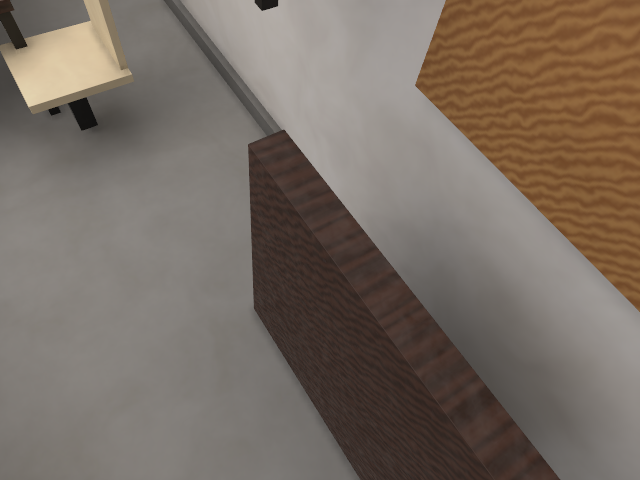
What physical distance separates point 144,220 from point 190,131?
689 millimetres

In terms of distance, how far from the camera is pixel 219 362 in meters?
2.231

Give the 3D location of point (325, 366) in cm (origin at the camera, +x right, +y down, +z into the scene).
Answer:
(2.0, 45.6, 168.0)

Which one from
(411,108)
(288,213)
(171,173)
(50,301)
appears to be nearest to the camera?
(288,213)

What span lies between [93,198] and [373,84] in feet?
5.572

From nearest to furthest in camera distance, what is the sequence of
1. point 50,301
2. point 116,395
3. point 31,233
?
point 116,395, point 50,301, point 31,233

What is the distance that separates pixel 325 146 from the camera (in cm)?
246.2

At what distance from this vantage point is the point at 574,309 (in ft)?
4.929

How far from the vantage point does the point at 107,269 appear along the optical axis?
7.887ft

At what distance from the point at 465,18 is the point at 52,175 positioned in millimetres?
2370

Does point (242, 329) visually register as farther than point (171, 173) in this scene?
No

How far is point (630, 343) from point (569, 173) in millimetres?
568

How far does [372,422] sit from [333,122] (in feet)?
4.607

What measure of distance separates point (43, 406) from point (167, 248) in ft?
2.996

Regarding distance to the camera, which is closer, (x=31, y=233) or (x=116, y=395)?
(x=116, y=395)

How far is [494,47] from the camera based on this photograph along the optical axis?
124.8 centimetres

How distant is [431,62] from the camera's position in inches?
57.74

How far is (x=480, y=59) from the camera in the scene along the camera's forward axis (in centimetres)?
130.4

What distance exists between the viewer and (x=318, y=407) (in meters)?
2.114

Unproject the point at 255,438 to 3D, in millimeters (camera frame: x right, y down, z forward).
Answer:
(-288, 887, 2083)

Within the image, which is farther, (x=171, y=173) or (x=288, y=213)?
(x=171, y=173)

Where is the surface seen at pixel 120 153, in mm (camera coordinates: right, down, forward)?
(-1189, -516, 2777)

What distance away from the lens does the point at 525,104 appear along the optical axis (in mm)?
1246
